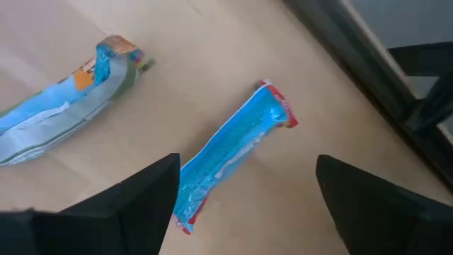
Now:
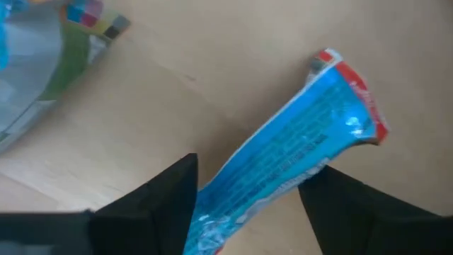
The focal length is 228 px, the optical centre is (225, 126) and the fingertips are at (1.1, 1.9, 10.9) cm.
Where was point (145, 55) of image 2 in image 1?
[162, 81]
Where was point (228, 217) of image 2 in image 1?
[210, 172]
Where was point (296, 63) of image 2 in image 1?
[246, 85]
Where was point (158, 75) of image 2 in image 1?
[169, 92]
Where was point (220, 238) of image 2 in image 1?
[205, 190]
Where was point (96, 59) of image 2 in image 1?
[136, 80]
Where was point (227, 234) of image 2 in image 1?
[210, 186]
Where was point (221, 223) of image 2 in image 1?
[206, 177]
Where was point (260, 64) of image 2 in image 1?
[226, 86]
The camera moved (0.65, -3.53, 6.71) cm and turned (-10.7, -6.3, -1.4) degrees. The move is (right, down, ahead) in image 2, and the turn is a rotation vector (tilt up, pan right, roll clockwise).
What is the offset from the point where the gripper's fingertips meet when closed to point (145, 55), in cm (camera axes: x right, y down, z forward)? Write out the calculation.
In image 1: (162, 81)
Lens distortion: small
Corrected for the turn = (162, 81) rotated by (10.7, 6.3, 1.4) degrees = (187, 35)
Disparity in x = 187 - 145 = 42 px
Pixels from centre = 187 - 225 = -38 px
Depth = (focal length * move right - pixels from centre * move ahead) / disparity = (228 * 0.65 - (-38) * 6.71) / 42 = (148.2 - (-254.98)) / 42 = 403.18 / 42 = 9.6 cm
Right of the camera = (x - centre x) * depth / focal length = (145 - 225) * 9.6 / 228 = -3.4 cm
Down from the camera = (y - centre y) * depth / focal length = (55 - 126) * 9.6 / 228 = -3.0 cm
Offset = (right, down, depth) - fingertips = (-3.4, -3.0, 9.6) - (1.1, 1.9, 10.9) = (-4.5, -4.9, -1.3) cm
Between the fingers? no
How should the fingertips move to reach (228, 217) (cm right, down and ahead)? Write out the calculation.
In image 1: (210, 172)
Lens distortion: small
Corrected for the turn = (210, 172) rotated by (10.7, 6.3, 1.4) degrees = (235, 129)
Disparity in y = 129 - 217 = -88 px
Pixels from centre = 129 - 126 = 3 px
Depth = (focal length * move down - pixels from centre * move ahead) / disparity = (228 * (-3.53) - 3 * 6.71) / (-88) = (-804.84 - 20.13) / (-88) = -824.97 / (-88) = 9.4 cm
Right of the camera = (x - centre x) * depth / focal length = (228 - 225) * 9.4 / 228 = 0.1 cm
Down from the camera = (y - centre y) * depth / focal length = (217 - 126) * 9.4 / 228 = 3.8 cm
Offset = (right, down, depth) - fingertips = (0.1, 3.8, 9.4) - (1.1, 1.9, 10.9) = (-1.0, 1.9, -1.5) cm
Between the fingers? maybe
